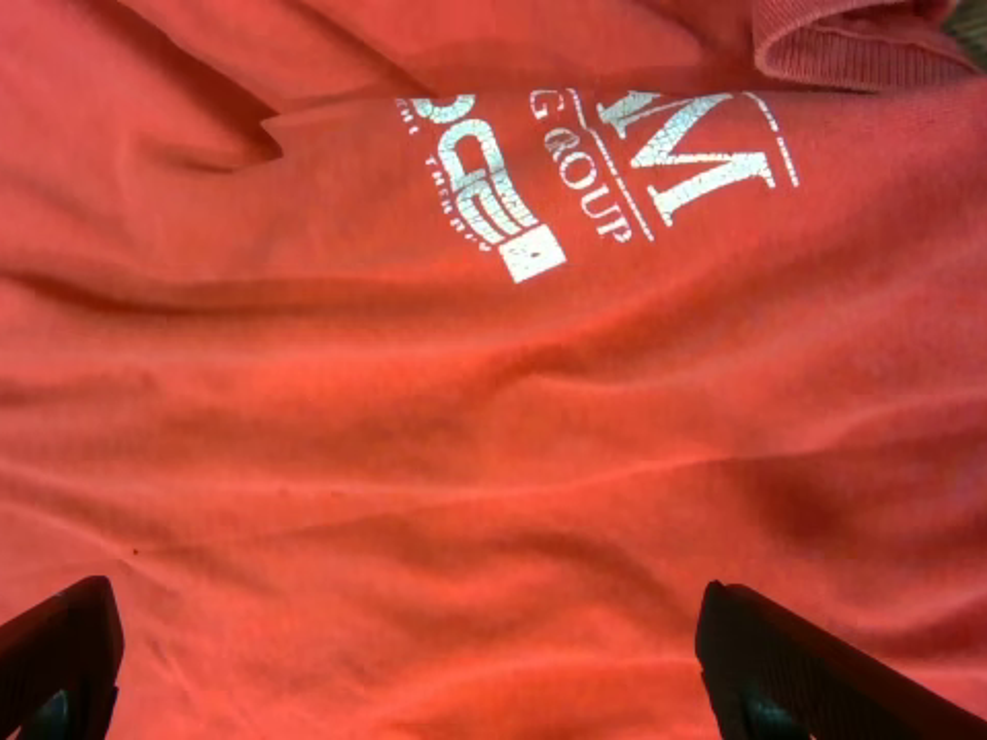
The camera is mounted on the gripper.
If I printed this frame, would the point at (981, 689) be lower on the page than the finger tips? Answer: yes
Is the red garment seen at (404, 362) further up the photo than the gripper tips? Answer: yes
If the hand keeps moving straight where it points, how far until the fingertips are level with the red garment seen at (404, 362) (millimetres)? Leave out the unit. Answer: 112
